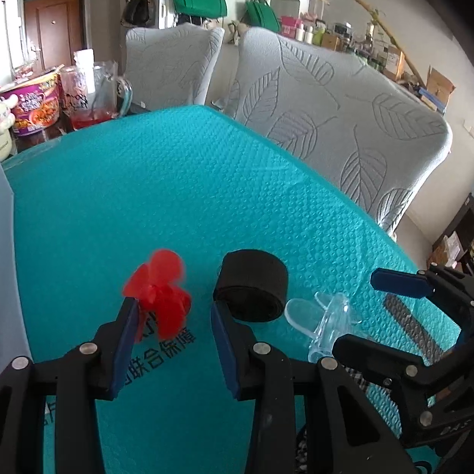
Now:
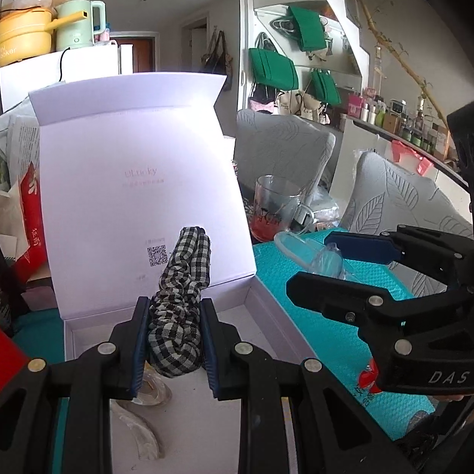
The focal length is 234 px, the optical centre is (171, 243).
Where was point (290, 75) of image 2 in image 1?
[218, 4]
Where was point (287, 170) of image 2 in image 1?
[173, 74]
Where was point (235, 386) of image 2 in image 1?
on the gripper
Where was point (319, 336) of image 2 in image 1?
[82, 222]
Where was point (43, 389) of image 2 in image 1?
on the gripper
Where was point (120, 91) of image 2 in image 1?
out of view
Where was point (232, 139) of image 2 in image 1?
[89, 50]
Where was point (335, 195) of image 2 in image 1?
hidden
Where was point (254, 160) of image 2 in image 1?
[143, 74]
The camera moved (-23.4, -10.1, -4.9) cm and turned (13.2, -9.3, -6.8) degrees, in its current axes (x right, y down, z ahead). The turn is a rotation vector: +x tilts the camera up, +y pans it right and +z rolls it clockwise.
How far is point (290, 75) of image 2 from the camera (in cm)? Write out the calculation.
Same point in image 1: (218, 4)
Lens distortion: too large to triangulate
Depth ≈ 131.0 cm
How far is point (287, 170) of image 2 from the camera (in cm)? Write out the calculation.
Same point in image 1: (173, 74)
Lens distortion: too large to triangulate
Depth ≈ 68.8 cm
